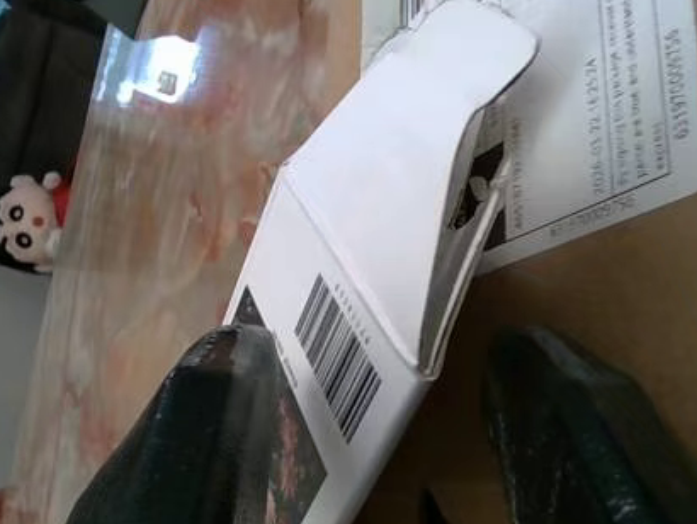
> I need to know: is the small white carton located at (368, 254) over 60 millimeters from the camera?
Yep.
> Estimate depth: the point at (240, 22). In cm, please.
About 34.1 centimeters.
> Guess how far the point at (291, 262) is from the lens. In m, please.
About 0.154 meters.
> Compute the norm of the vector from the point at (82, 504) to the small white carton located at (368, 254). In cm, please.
About 6.7 centimeters.
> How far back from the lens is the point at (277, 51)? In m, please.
About 0.286 meters.
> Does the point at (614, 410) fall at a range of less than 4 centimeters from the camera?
Nope.
